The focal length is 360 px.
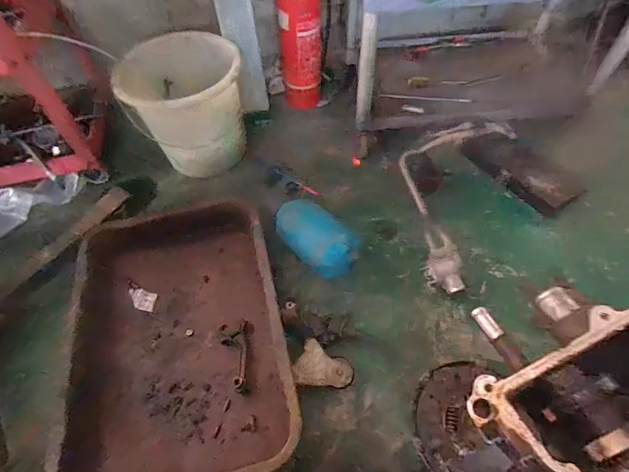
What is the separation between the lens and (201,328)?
833 mm

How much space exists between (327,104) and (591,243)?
0.913 m

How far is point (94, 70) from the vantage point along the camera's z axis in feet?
3.646

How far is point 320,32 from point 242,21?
0.812 feet

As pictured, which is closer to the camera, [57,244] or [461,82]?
[57,244]

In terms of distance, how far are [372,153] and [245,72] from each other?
0.454m

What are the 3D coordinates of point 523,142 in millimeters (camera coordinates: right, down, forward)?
(622, -277, 1079)

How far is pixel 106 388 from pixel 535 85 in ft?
4.379

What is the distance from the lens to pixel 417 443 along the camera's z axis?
2.219 feet

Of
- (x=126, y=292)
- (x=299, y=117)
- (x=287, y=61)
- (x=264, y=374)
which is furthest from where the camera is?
(x=299, y=117)

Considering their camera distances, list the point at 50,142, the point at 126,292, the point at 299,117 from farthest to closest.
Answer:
the point at 299,117
the point at 50,142
the point at 126,292

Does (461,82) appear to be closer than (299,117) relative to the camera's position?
Yes

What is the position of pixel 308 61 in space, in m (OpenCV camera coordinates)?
(-0.018, -0.543, 1.120)

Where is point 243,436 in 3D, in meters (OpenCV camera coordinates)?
(-0.139, 0.393, 0.705)

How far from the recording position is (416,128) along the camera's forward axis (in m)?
1.085

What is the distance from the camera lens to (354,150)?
1110 mm

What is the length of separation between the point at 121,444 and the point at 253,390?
0.867 feet

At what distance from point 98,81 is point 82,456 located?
104.8 cm

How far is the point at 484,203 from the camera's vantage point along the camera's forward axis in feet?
3.378

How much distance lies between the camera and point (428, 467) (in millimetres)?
653

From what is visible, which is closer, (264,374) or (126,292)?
(264,374)

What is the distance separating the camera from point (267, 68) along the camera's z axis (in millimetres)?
1271

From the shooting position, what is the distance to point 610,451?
22.8cm
